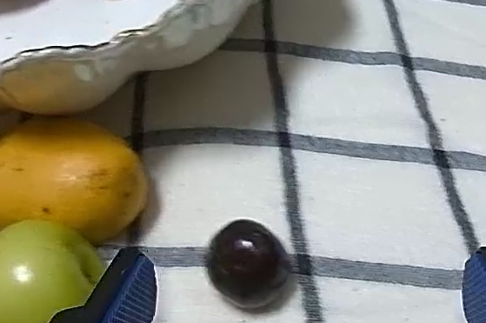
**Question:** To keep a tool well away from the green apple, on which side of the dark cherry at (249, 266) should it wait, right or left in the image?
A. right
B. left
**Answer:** A

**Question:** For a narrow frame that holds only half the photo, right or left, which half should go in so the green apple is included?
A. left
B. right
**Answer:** A

